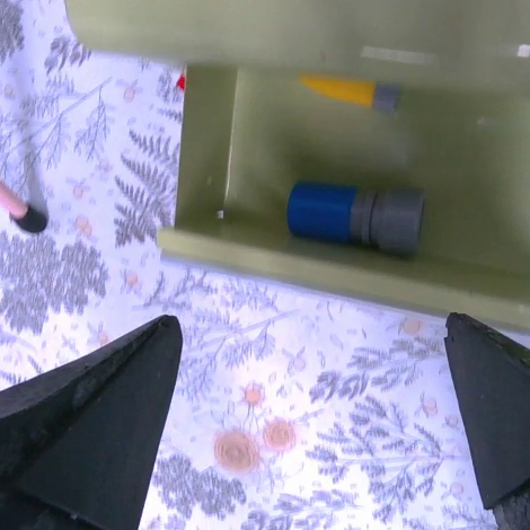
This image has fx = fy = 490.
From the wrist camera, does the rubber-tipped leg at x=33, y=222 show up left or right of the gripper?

Pretty sure it's left.

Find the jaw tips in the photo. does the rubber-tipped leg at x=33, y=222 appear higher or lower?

In the photo, the rubber-tipped leg at x=33, y=222 appears higher than the jaw tips.

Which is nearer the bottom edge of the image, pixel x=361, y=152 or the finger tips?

The finger tips are closer to the bottom edge than pixel x=361, y=152.

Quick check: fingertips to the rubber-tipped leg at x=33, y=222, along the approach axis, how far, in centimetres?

19.0cm in the pointing direction.

